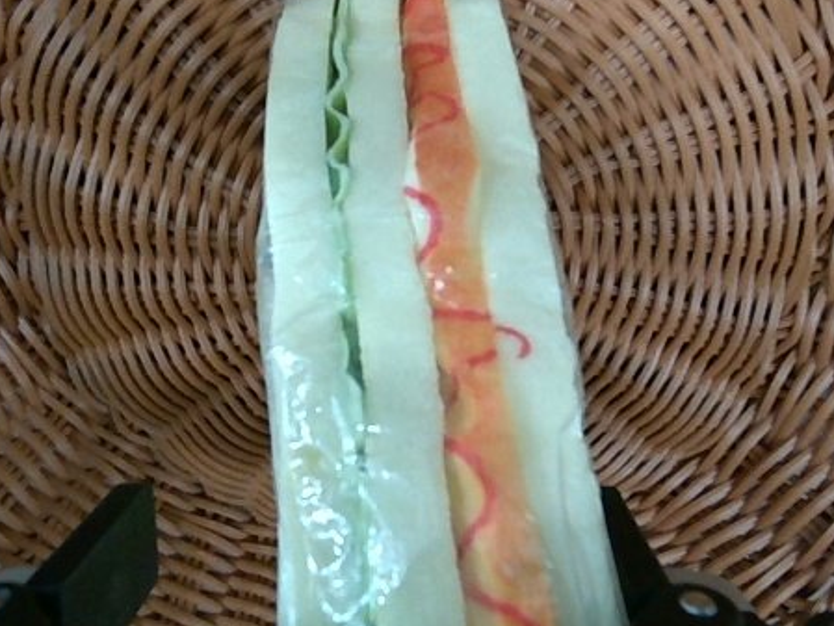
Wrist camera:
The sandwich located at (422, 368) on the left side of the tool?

nope

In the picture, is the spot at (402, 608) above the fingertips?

nope

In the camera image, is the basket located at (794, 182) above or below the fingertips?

above

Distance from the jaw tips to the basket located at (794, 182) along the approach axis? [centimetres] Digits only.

2.8

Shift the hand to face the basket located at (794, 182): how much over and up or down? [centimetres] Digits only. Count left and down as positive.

[-10.5, -7.0]

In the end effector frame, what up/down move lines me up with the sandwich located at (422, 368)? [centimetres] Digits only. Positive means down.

-4.4

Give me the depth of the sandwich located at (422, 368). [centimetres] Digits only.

11.2

